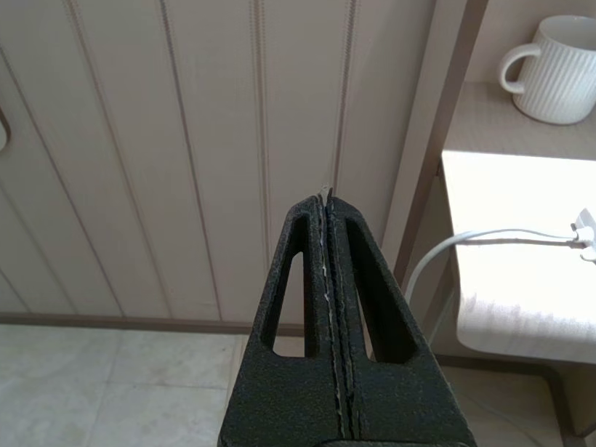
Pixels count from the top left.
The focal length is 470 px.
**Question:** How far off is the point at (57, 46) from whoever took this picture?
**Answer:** 64.0 cm

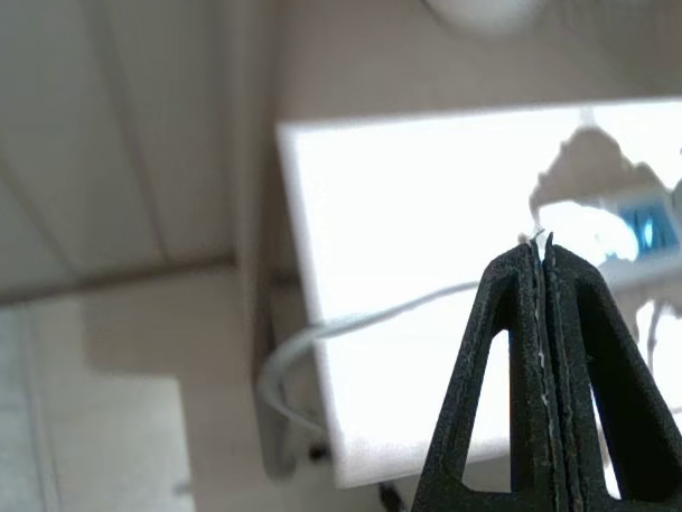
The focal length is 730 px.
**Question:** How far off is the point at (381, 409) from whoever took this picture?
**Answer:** 41.3 cm

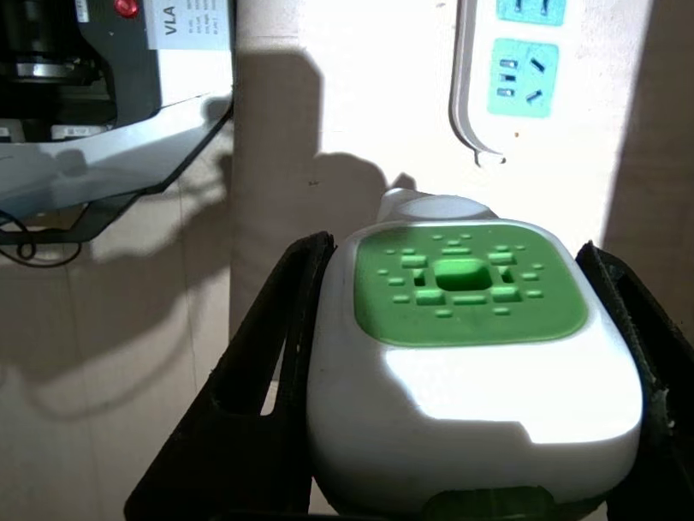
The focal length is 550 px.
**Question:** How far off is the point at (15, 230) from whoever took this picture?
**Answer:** 86.0 cm

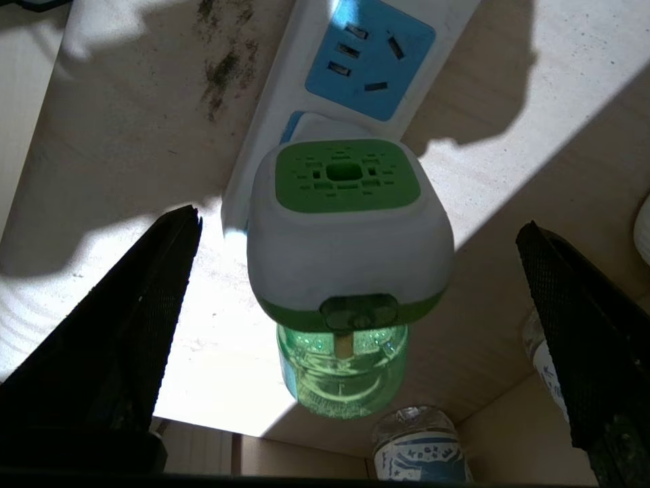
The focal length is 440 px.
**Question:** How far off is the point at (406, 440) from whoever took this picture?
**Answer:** 33.9 cm

